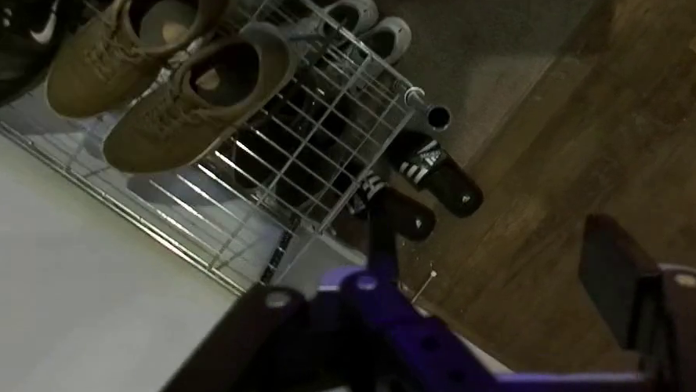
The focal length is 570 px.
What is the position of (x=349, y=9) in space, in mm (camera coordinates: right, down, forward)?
(6, -417, 1290)

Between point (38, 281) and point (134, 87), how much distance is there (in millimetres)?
255

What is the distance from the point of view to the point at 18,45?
0.726 m

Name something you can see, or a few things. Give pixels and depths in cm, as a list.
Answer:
- wall (27, 324): 62.0 cm

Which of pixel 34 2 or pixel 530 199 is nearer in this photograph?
pixel 34 2

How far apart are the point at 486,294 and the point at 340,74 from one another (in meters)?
0.787

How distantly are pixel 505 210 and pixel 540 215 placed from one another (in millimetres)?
93

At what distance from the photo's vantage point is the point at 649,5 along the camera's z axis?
4.463 ft

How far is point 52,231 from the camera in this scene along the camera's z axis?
2.478 ft

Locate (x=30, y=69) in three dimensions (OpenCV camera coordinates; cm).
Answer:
(-39.2, -15.7, 74.7)

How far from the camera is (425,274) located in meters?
1.528

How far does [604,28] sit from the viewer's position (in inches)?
54.18

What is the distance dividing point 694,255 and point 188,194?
1310 millimetres

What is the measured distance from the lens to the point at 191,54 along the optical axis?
2.369 ft

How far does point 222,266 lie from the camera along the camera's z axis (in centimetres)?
92.8

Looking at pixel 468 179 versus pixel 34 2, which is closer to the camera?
pixel 34 2

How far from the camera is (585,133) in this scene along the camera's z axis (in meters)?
1.431

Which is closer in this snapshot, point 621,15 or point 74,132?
point 74,132
